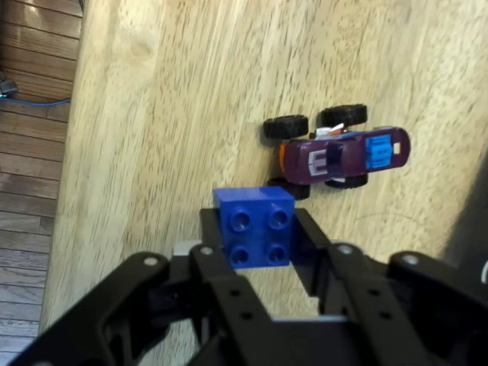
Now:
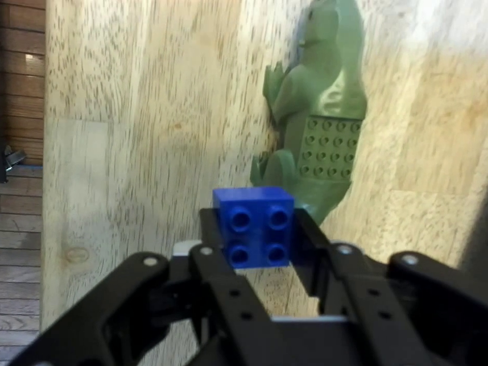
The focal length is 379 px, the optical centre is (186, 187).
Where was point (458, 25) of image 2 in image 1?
out of view
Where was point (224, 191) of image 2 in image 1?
moved
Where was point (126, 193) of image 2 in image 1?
out of view
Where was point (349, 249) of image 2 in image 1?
on the gripper
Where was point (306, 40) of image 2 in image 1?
out of view
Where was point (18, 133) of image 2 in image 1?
[12, 64]
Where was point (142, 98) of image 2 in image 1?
out of view
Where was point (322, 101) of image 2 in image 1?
out of view
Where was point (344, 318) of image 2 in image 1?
on the gripper
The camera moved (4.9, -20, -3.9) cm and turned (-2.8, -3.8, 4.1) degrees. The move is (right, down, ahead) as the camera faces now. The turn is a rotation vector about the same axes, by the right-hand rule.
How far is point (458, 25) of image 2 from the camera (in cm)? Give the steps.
In image 1: out of view, so can't triangulate
Depth by eye ≈ 24.7 cm
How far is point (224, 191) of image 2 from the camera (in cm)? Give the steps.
In image 1: it moved, so can't triangulate
Depth by eye ≈ 17.3 cm
